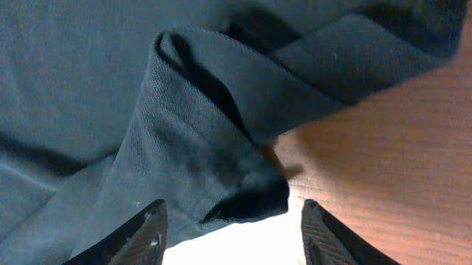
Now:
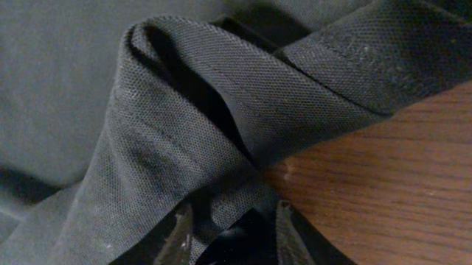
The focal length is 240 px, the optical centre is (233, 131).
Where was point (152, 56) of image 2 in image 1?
[175, 56]
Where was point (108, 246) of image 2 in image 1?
[138, 202]
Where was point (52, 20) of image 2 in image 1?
[70, 14]
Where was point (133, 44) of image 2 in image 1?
[161, 47]
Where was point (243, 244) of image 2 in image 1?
[244, 203]
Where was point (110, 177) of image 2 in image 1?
[141, 151]
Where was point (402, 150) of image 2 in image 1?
[367, 130]
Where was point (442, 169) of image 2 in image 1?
[395, 144]
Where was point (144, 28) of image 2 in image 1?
[170, 36]
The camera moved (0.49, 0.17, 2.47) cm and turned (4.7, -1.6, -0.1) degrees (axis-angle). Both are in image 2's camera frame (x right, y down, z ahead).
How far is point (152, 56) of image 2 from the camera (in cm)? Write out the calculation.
In image 1: (175, 56)
Lens distortion: small
With the camera's turn undone = (175, 56) rotated by (-4.7, 1.6, 0.1) degrees = (183, 77)
Parallax in x = 183 − 152 = 31 px
Pixels from centre = 183 − 233 = -50 px
Depth = (focal length × move right − pixels from centre × move ahead) / parallax = (240 × 0.49 − (-50) × 2.47) / 31 = (117.6 − (-123.5)) / 31 = 241.1 / 31 = 7.8 cm
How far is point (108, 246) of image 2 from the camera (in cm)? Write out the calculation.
In image 1: (138, 202)
Lens distortion: small
With the camera's turn undone = (138, 202) rotated by (-4.7, 1.6, 0.1) degrees = (143, 223)
Parallax in x = 143 − 108 = 35 px
Pixels from centre = 143 − 233 = -90 px
Depth = (focal length × move right − pixels from centre × move ahead) / parallax = (240 × 0.49 − (-90) × 2.47) / 35 = (117.6 − (-222.3)) / 35 = 339.9 / 35 = 9.7 cm
